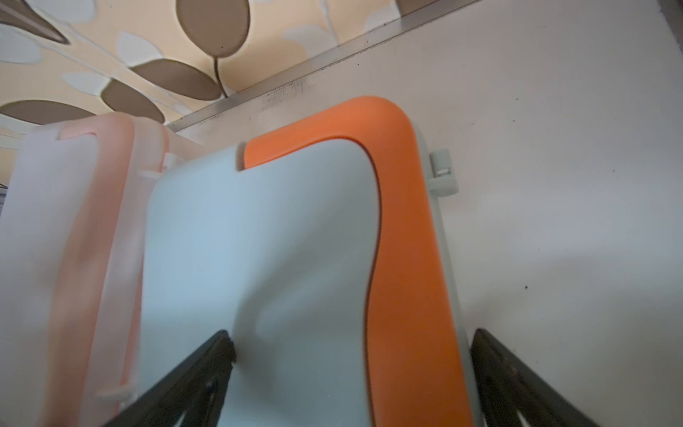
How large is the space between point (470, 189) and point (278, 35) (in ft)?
0.938

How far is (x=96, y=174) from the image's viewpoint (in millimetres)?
157

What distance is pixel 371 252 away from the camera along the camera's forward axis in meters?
0.101

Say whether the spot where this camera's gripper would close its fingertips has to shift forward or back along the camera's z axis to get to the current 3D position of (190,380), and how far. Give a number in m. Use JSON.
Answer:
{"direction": "back", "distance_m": 0.022}

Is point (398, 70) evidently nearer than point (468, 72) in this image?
No

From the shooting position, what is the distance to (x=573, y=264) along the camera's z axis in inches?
7.43

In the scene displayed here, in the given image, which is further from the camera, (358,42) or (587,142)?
(358,42)

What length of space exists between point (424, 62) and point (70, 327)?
0.347 metres

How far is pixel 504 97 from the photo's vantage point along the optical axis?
0.227m

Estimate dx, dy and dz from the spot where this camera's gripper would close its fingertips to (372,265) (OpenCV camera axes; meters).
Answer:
(0.010, -0.029, 0.005)

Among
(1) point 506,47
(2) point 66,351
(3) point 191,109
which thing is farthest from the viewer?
(3) point 191,109

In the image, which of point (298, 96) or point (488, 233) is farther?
point (298, 96)

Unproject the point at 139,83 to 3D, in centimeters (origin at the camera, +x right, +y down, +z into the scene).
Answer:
(-27.8, -15.7, 31.9)

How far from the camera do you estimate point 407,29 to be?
10.94 inches

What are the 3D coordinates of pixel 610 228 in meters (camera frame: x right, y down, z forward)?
(0.204, 0.014, 0.185)

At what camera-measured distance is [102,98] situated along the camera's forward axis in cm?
32.8

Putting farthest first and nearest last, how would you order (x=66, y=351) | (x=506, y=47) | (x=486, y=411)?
(x=506, y=47) > (x=66, y=351) > (x=486, y=411)

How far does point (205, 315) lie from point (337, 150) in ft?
0.318

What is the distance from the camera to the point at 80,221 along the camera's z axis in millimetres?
151

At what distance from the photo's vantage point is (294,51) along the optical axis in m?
0.320

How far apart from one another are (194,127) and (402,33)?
325mm

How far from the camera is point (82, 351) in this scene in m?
0.140

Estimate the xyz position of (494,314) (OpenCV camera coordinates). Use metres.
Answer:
(0.124, 0.082, 0.201)

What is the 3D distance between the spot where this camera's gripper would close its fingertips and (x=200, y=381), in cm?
5.2

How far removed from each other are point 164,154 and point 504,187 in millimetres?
280

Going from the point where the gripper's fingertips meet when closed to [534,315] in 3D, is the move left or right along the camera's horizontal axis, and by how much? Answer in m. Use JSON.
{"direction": "right", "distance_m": 0.150}

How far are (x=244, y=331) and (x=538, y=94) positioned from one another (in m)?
0.288
